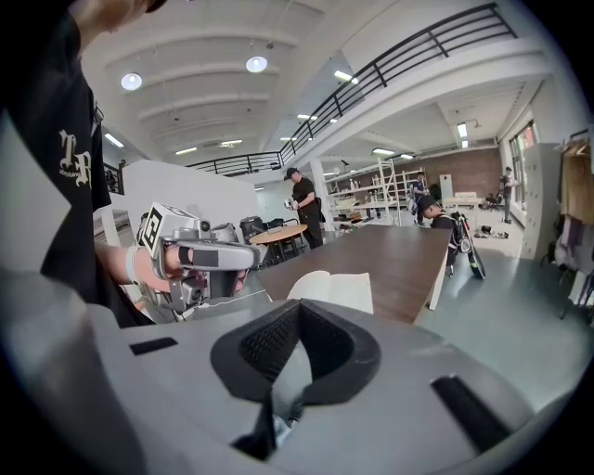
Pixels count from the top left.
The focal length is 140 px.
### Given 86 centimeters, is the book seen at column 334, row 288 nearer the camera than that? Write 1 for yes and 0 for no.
1

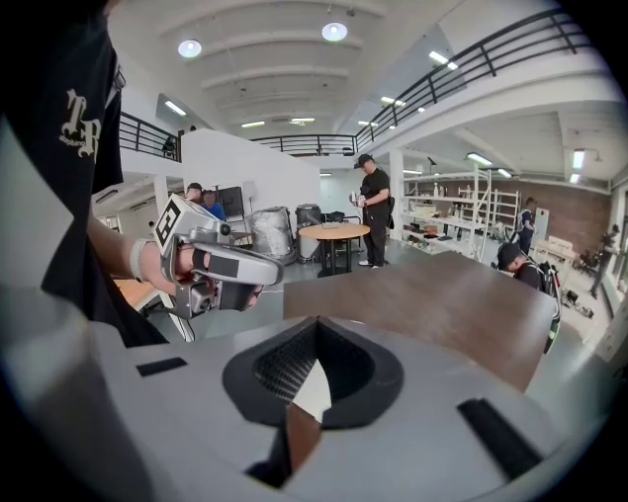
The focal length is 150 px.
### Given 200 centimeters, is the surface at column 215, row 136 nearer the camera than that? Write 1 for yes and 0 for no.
0

